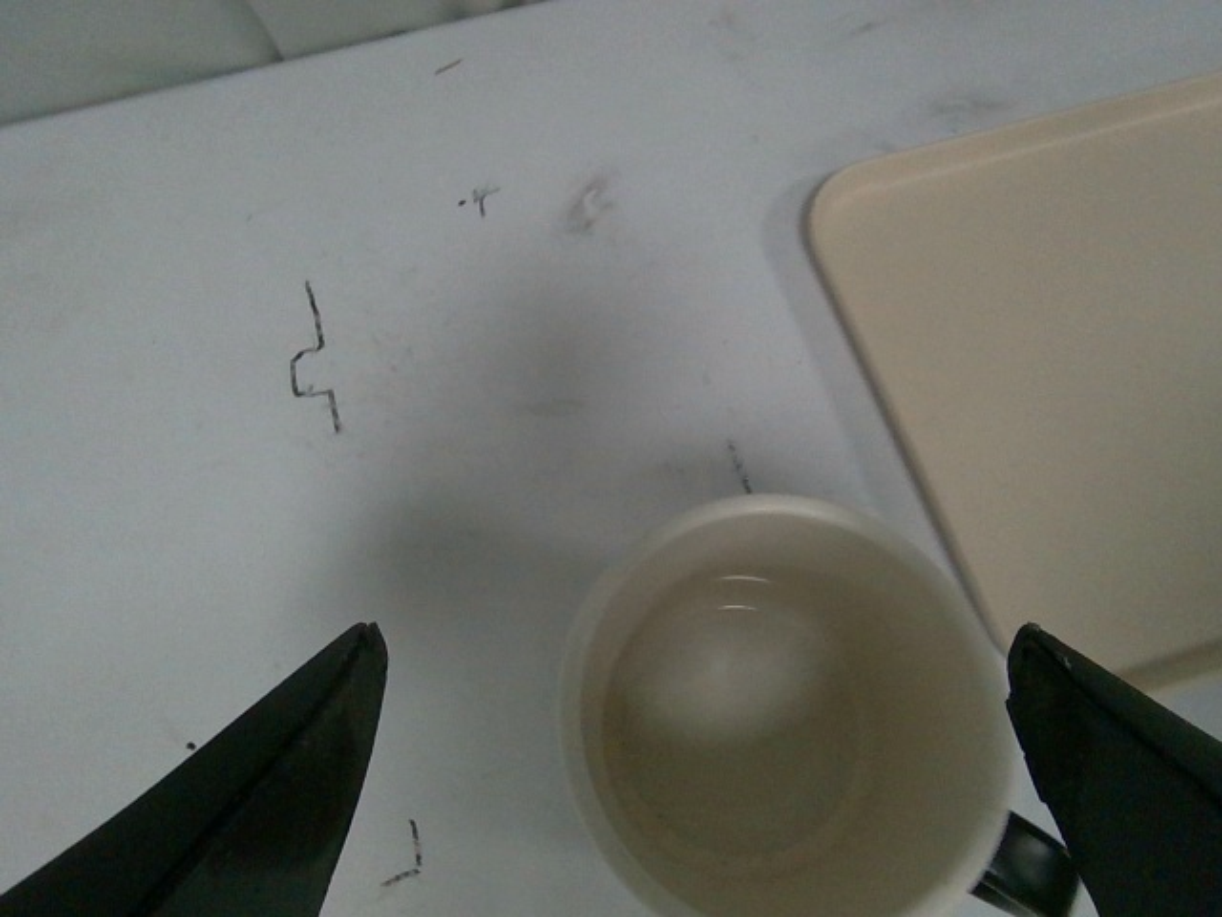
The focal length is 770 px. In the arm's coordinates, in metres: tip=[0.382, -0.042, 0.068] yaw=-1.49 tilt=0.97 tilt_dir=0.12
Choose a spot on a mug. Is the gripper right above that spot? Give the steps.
Mug: pixel (793, 717)
Going straight down, the gripper lands at: (657, 747)
Error right in the image ≈ 0.043 m
Error up in the image ≈ 0.010 m
Image right, in the arm's axes = (cos(yaw), sin(yaw)) = (cos(-1.49), sin(-1.49)) = (0.081, -0.997)
Image up, in the arm's axes = (-sin(yaw), cos(yaw)) = (0.997, 0.081)
Move = error right × image right + error up × image up = 0.043 × (0.081, -0.997) + 0.010 × (0.997, 0.081) = (0.013, -0.042) m
Goal = tip + move = (0.382, -0.042) + (0.013, -0.042) = (0.395, -0.084) m
Distance to move = √(0.013² + (-0.042)²) = 0.044 m
Lined up (within 0.02 m)? 0.044 ≥ 0.02, so no
